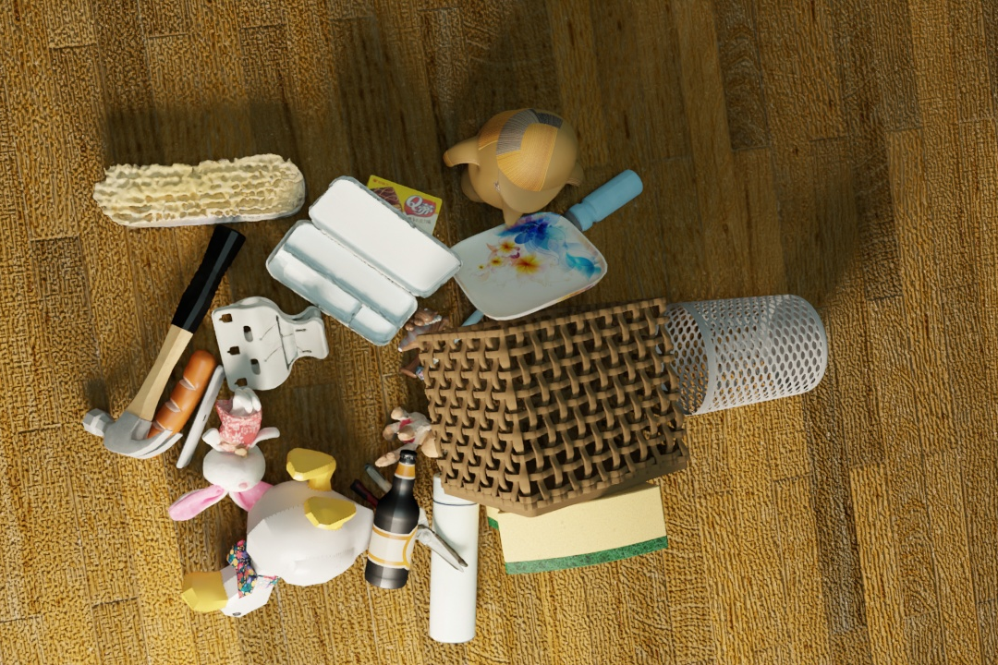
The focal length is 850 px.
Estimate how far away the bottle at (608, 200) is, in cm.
121.2
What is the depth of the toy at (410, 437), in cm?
117.9
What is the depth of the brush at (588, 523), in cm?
110.8
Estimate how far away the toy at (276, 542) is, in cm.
111.6
